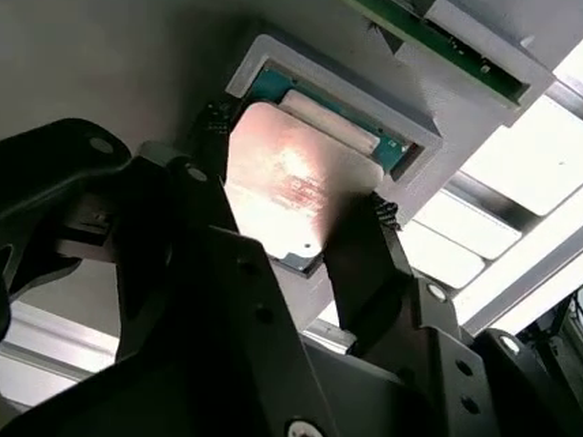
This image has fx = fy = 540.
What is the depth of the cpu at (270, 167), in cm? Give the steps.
Actual size ≈ 3.8 cm
Edge pixels: (230, 136), (335, 218)
Size in pixels = √((335 - 230)² + (218 - 136)²) = 133 px
Distance from the camera = focal length · actual size / size in pixels = 540 · 3.8 / 133 = 15.4 cm
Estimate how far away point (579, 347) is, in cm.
101.7
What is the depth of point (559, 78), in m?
0.15
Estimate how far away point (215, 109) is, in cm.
14.2
